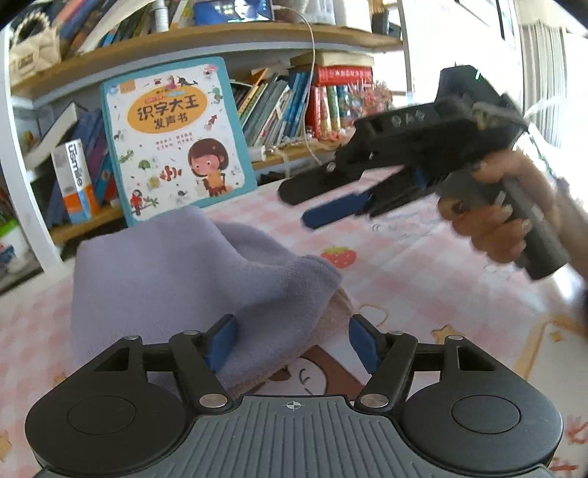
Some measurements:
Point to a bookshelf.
[206, 40]
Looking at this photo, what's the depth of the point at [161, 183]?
0.409 meters.
